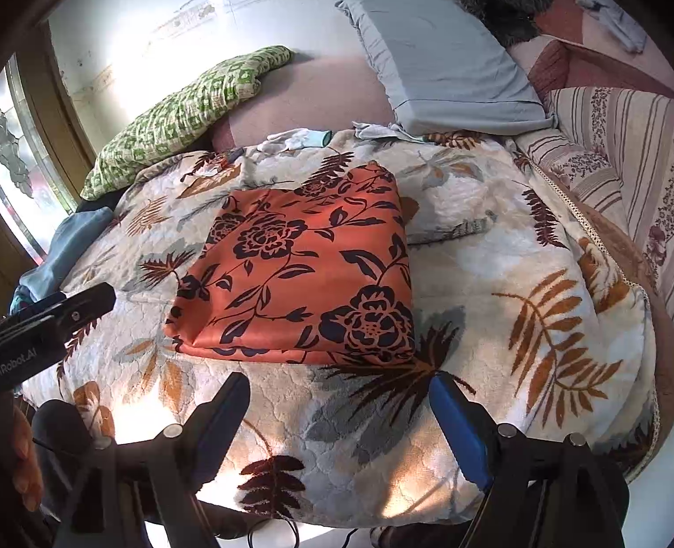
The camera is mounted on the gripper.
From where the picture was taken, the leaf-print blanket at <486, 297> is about 25 cm away.
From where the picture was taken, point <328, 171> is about 48 cm away.
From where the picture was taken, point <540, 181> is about 38 cm away.
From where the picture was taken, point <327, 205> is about 33 cm away.
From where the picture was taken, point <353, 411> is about 20 cm away.
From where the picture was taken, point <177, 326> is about 22 cm away.
